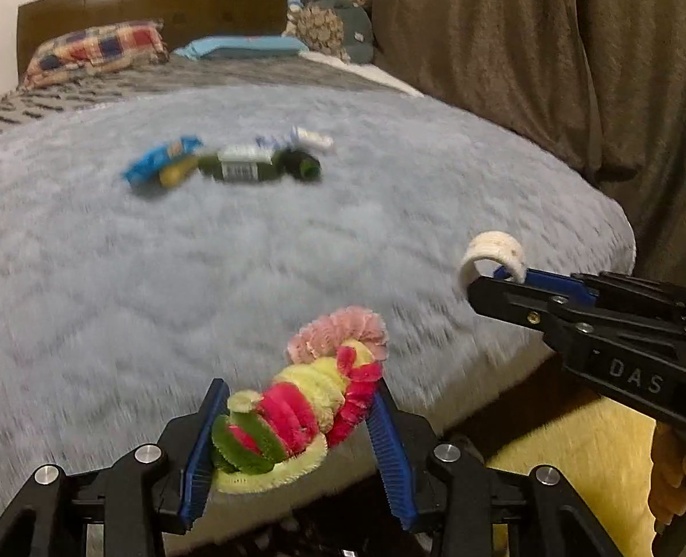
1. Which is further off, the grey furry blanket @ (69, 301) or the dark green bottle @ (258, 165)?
dark green bottle
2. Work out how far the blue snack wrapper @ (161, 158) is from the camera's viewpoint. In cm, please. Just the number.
28.4
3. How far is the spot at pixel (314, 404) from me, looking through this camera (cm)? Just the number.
9.9
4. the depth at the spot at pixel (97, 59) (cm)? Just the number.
99.7
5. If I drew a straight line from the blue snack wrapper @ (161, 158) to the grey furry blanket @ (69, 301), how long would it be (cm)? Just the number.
16.7
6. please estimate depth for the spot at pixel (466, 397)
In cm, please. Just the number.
29.3
